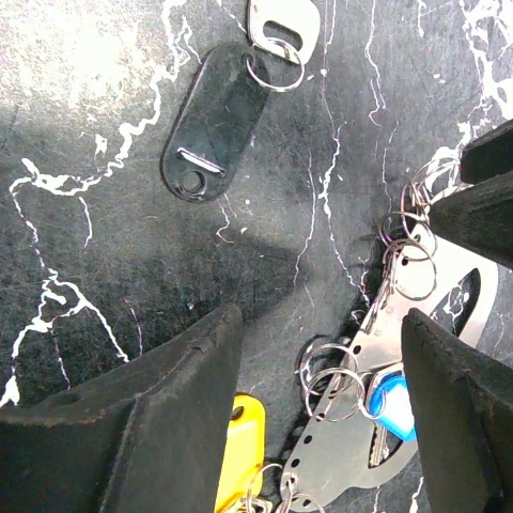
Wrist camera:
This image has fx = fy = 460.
| the black tag at pixel (217,120) major axis length | 4.8 cm |
| farther from camera (the black tag at pixel (217,120) vs the yellow tag at pixel (243,460)) | the yellow tag |
| the black tag at pixel (217,120) measured width | 2.1 cm |
